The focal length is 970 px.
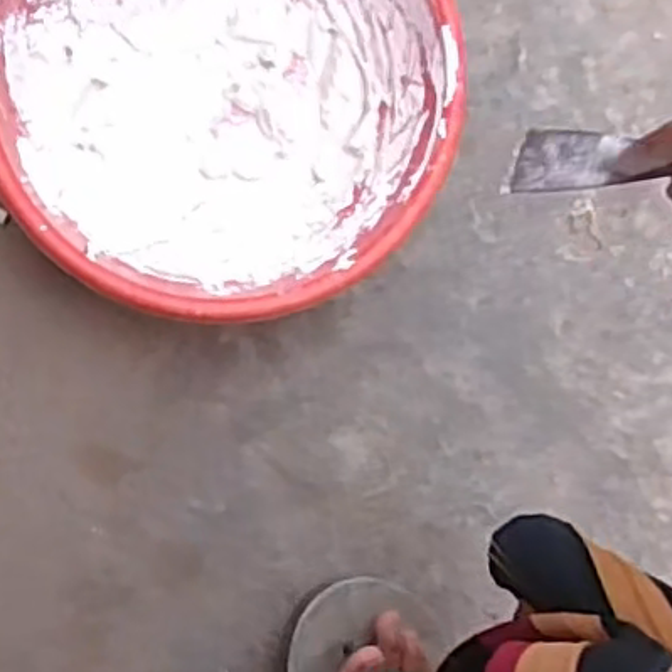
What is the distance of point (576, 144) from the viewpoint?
19.54 inches

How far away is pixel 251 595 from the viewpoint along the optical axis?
0.592 m

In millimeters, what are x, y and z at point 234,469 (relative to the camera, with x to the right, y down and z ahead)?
(-63, 81, 591)

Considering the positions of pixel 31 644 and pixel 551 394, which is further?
pixel 551 394

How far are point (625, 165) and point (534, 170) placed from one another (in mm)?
56

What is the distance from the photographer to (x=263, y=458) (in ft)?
1.961

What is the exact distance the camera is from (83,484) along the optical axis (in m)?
0.566

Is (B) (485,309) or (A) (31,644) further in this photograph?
(B) (485,309)

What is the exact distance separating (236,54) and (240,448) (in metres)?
0.243

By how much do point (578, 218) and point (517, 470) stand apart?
6.50 inches

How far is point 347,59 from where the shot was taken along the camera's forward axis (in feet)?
1.944

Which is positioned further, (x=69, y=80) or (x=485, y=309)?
(x=485, y=309)

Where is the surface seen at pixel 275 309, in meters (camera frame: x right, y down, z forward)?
(-0.033, -0.014, 0.504)

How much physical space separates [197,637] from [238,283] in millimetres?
214

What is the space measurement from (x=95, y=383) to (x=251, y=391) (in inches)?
3.78

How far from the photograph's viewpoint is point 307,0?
59.1cm

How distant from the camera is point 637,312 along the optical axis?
659 mm

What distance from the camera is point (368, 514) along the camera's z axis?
615mm

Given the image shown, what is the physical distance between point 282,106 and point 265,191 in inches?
2.17

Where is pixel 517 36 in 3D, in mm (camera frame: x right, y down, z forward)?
(113, -192, 637)

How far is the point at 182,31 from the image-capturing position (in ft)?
1.922
